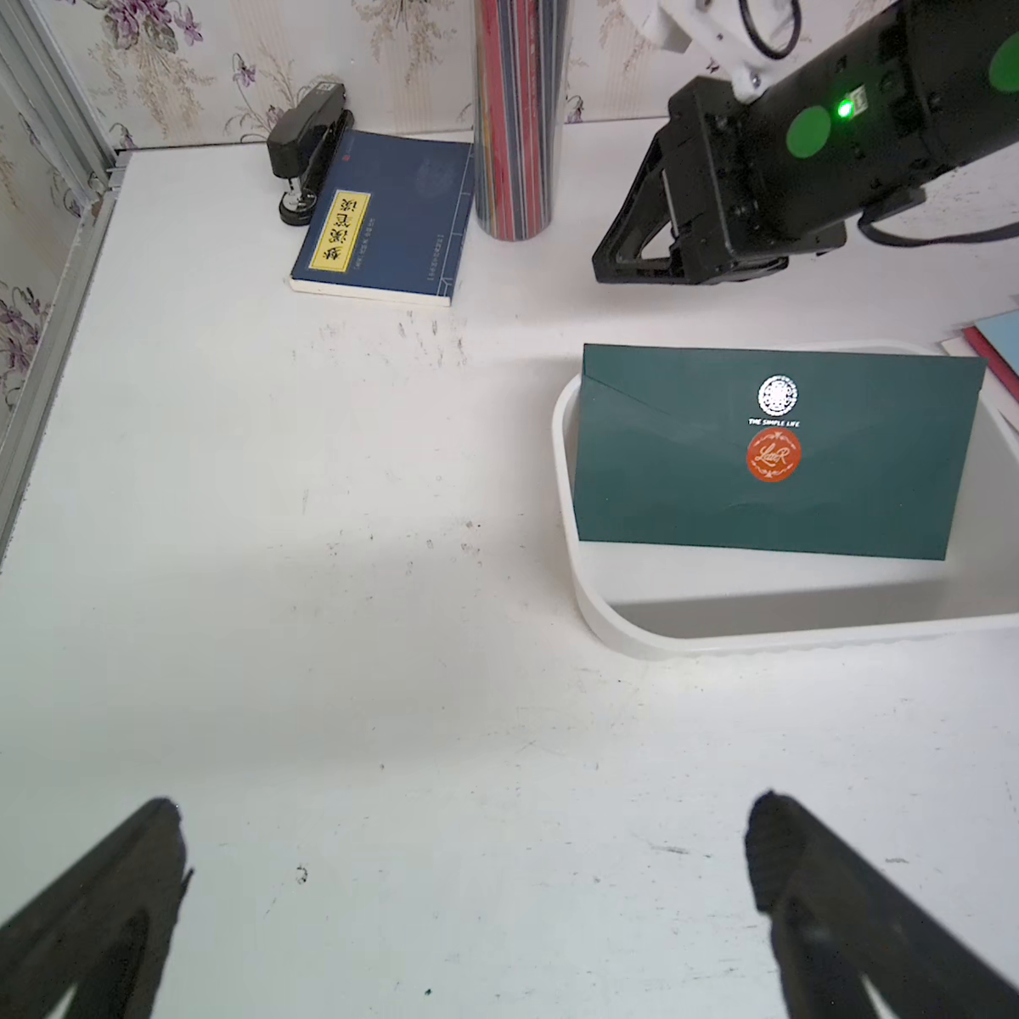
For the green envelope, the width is 10 cm.
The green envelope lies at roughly 31 cm from the camera.
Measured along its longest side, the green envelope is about 20 cm.
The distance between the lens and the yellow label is 48 cm.
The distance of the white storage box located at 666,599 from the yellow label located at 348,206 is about 39 cm.
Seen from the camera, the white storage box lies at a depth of 33 cm.
